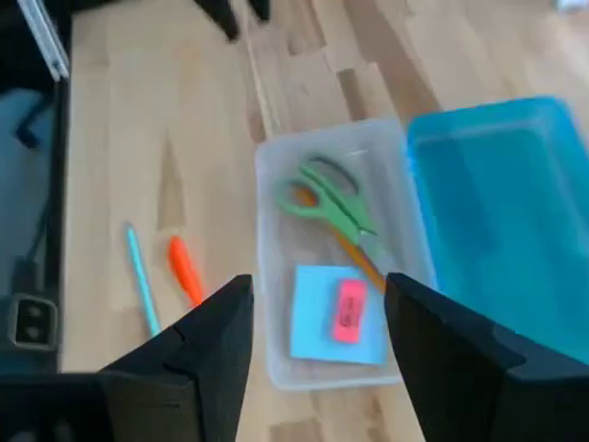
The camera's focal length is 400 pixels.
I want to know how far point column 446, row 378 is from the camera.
7.4 centimetres
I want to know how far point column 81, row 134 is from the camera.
46.2 centimetres
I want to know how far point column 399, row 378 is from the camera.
31.2 centimetres
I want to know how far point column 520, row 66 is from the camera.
40.7 centimetres
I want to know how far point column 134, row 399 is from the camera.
3.9 centimetres
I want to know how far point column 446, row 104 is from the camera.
40.3 centimetres
